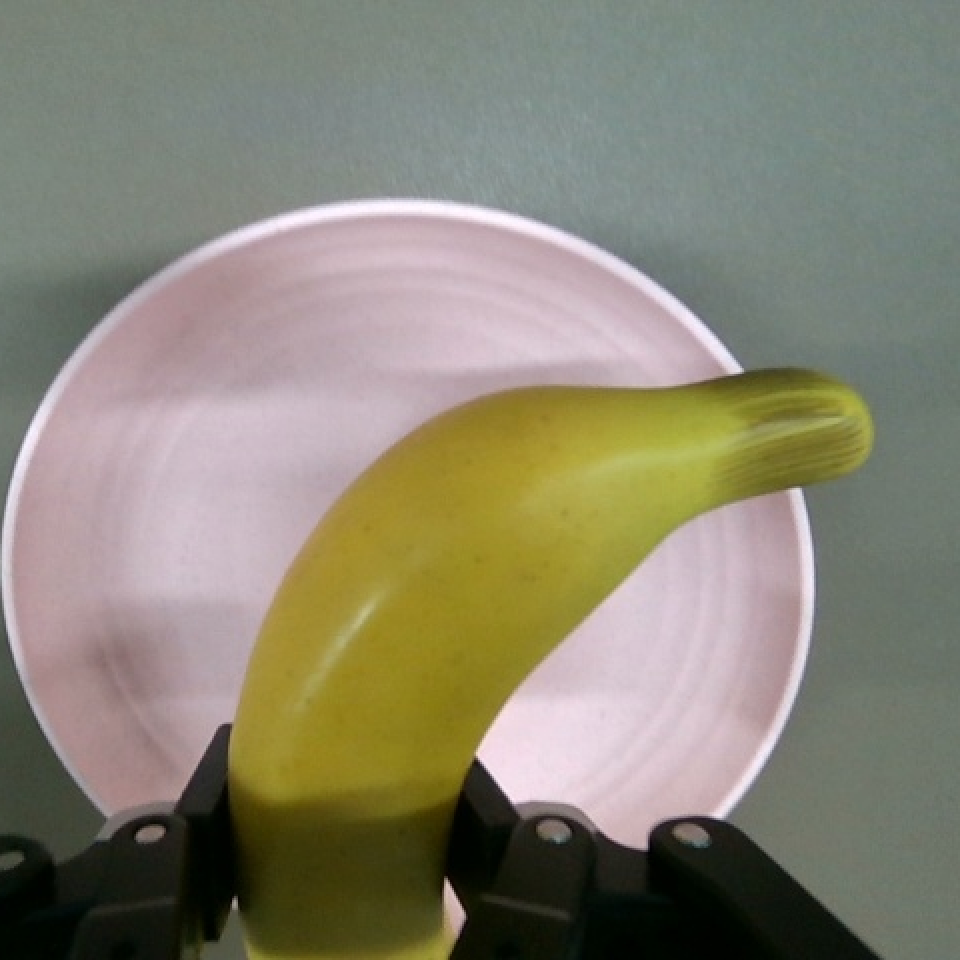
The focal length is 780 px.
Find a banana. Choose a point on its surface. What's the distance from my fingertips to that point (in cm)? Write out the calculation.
Where the fingertips would meet: pixel (343, 765), depth ≈ 16.4 cm
Banana: pixel (503, 519), depth ≈ 10.6 cm
Ahead = object depth − fingertip depth = 10.6 − 16.4 = -5.8 cm
Right of the fingertips ≈ 2.6 cm
Down from the fingertips ≈ -5.5 cm
Straight-line distance = √(ahead² + right² + down²) = √((-5.8)² + 2.6² + (-5.5)²) = 8.4 cm
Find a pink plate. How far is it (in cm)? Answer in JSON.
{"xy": [205, 425], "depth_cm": 19.7}
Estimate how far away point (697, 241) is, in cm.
18.2
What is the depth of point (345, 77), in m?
0.18
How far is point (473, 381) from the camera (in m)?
0.19
